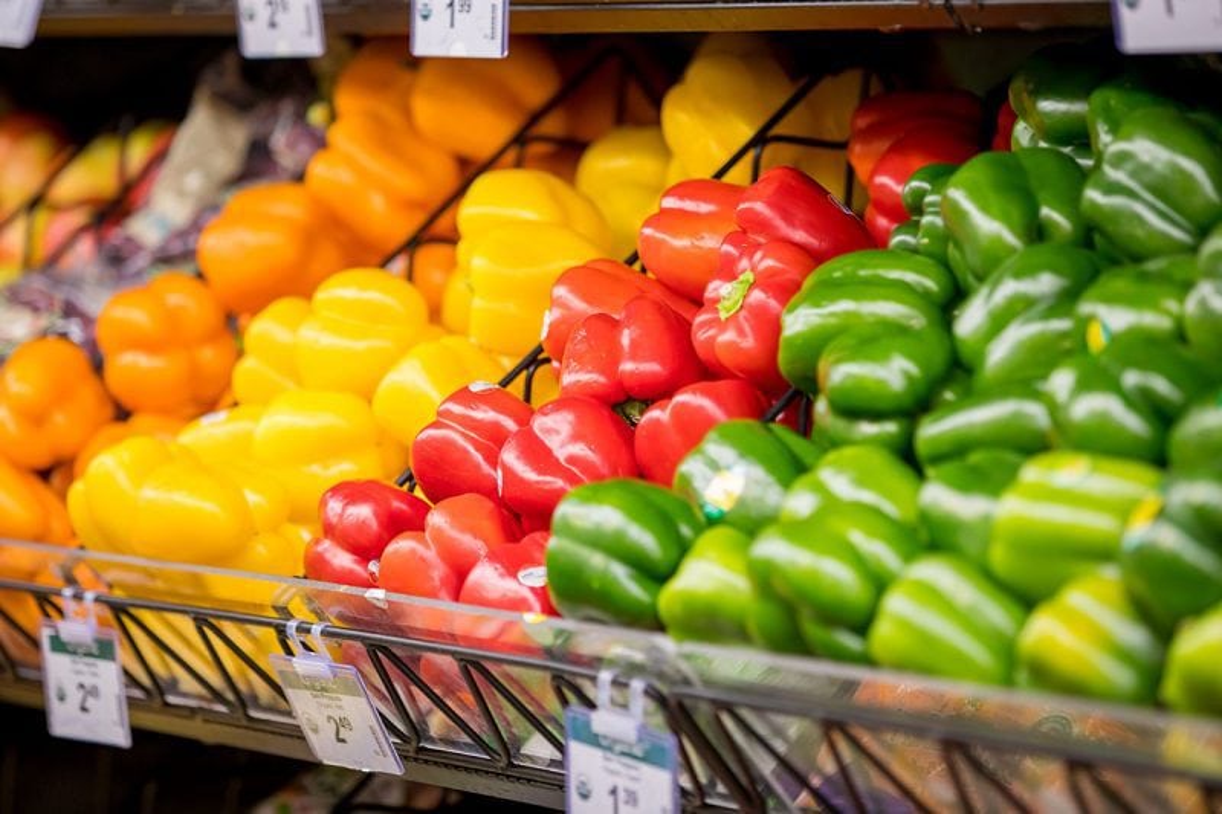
Q1. Is the orange bell pepper @ 272,246 less than 1 m out from the lens? (Y/N)
A1. N.

Q2. What's the camera's distance to the red bell pepper @ 599,298? No need to be exact.
A2. 1.2 m.

Q3. I'd like the distance from the camera to the bell pepper @ 521,251. No need to be exact.
A3. 1.3 m.

Q4. Say the depth of the price tag holder @ 84,678. No need to be exact.
A4. 1.3 m.

Q5. Determine whether the white price tag @ 336,713 is positioned farther from the camera than the spot at 1022,417. (Y/N)
A5. Y.

Q6. Is the gap between the camera and the spot at 1170,594 smaller than 2 m? (Y/N)
A6. Y.

Q7. how far away is the spot at 130,539 from the camera in this shot
No need to be exact.
A7. 1.3 m.

Q8. Estimate the distance between the camera and the spot at 429,180. No need to be exact.
A8. 1.5 m.

